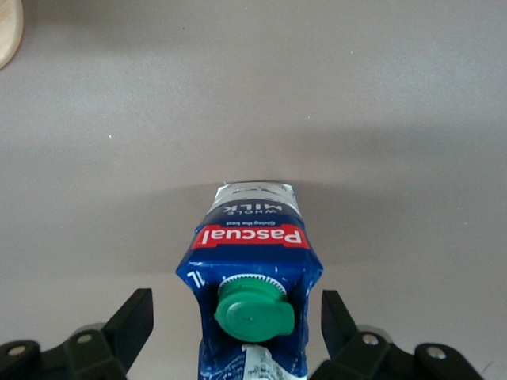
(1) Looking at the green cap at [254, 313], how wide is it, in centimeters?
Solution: about 3.3 cm
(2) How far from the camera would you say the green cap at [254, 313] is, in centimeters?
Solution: about 12.9 cm
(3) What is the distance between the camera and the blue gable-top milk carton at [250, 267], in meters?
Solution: about 0.131 m
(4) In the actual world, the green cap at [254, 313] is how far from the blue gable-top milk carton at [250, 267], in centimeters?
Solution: about 1.9 cm
